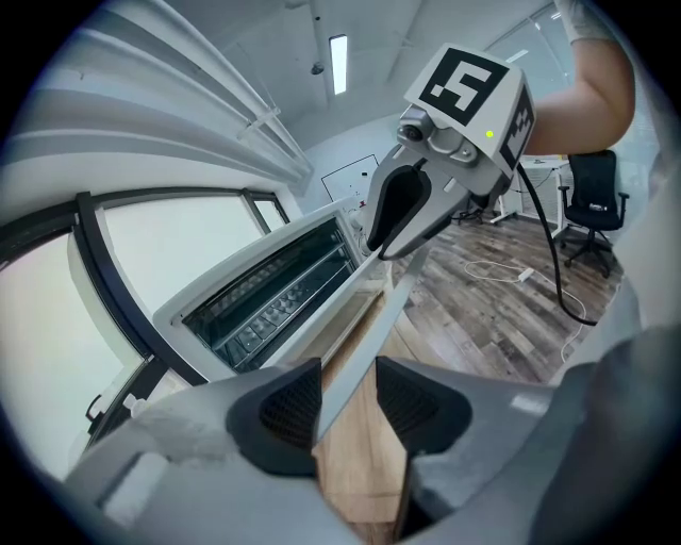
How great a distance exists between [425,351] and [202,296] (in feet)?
1.109

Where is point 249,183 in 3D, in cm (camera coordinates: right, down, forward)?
(-109.4, -107.9, 156.4)

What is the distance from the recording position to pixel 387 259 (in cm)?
15.5

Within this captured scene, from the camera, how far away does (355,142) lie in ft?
8.215

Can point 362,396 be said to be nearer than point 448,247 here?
Yes

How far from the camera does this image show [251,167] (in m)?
1.421

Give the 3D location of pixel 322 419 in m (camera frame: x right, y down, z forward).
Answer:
(-0.012, 0.086, 0.076)

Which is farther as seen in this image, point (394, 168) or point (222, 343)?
point (222, 343)

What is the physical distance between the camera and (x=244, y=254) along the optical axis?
0.194 meters

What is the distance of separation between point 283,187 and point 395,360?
2922mm

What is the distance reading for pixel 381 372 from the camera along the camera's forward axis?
0.090m

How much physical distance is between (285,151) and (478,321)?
107.40 inches

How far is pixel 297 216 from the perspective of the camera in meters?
2.554

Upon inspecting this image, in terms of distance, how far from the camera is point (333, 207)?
305 mm

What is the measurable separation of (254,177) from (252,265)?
74.68 inches

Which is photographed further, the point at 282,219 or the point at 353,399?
the point at 282,219

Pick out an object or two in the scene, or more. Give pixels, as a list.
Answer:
- bar (388,303)

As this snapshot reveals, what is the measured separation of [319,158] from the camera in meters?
2.631
